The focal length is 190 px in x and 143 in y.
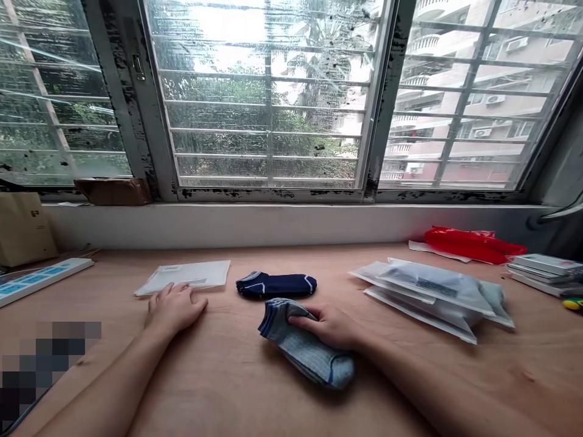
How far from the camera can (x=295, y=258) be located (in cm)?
65.3

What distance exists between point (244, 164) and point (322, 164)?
0.29 metres

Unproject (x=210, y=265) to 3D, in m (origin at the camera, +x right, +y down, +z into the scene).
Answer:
(-0.245, 0.188, 0.576)

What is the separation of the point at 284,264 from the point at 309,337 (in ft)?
1.03

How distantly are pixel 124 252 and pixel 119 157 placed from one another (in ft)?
1.51

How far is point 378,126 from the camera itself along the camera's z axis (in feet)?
2.19

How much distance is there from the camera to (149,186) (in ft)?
2.27

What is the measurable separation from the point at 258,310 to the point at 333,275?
23.0 cm

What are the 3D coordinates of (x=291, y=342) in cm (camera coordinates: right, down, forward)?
(0.0, 26.0, 30.0)

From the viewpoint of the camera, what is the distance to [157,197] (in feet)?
2.34

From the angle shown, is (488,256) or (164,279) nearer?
(164,279)

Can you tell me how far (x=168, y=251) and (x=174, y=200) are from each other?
252 millimetres

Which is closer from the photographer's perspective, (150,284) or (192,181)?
(150,284)

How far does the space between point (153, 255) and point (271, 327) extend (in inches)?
22.81

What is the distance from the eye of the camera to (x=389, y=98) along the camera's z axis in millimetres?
631

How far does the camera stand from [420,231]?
2.658ft

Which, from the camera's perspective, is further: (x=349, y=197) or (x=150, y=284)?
(x=349, y=197)

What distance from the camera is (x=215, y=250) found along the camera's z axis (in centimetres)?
71.2

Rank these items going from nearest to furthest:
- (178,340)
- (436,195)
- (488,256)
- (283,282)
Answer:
(178,340) → (283,282) → (488,256) → (436,195)

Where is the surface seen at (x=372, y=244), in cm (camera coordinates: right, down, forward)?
(32.6, 14.2, 77.2)

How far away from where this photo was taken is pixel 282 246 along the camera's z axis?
2.459 ft

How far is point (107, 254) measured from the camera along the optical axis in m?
0.66

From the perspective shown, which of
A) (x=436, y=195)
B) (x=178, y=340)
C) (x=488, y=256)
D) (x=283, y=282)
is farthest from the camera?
(x=436, y=195)
